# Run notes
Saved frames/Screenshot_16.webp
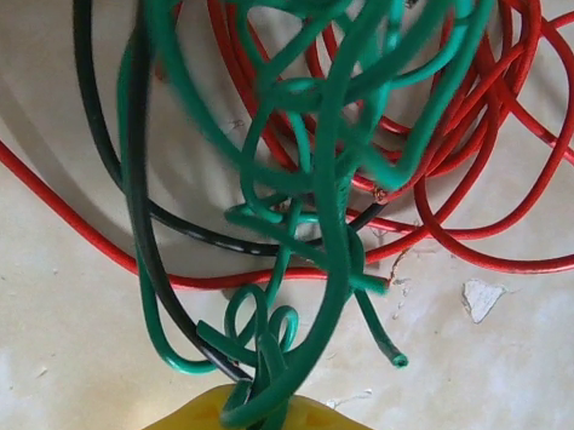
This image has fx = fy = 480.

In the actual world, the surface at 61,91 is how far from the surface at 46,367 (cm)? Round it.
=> roughly 7 cm
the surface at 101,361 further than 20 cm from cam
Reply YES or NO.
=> NO
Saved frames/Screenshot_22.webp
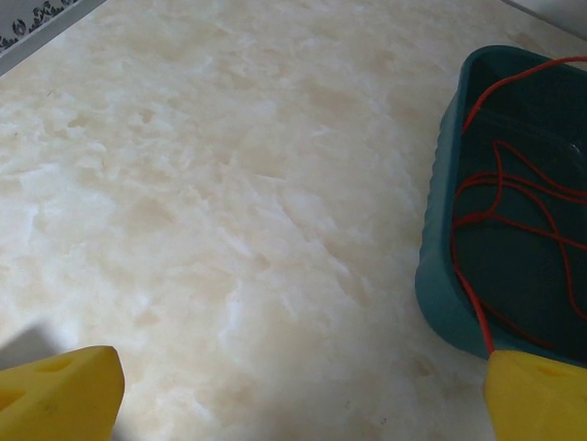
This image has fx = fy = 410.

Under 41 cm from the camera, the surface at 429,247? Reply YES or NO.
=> YES
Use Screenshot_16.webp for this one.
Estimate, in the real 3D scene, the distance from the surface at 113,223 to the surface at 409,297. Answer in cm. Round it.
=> roughly 9 cm
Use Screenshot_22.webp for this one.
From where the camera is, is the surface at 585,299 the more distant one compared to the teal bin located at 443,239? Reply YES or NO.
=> YES
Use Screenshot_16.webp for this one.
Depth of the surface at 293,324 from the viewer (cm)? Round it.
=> roughly 12 cm
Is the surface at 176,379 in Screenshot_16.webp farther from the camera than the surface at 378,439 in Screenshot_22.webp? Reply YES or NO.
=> NO
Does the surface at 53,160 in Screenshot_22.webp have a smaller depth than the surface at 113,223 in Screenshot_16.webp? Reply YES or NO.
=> NO
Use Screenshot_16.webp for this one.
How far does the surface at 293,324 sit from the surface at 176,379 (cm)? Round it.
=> roughly 3 cm
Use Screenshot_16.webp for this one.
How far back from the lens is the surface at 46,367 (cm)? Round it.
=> roughly 10 cm
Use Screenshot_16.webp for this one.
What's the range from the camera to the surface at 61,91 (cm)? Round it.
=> roughly 11 cm
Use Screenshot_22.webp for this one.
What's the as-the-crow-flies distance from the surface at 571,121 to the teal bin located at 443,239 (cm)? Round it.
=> roughly 22 cm
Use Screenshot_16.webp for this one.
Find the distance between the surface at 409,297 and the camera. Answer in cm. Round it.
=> roughly 14 cm
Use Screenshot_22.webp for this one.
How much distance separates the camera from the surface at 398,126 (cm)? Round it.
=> roughly 35 cm
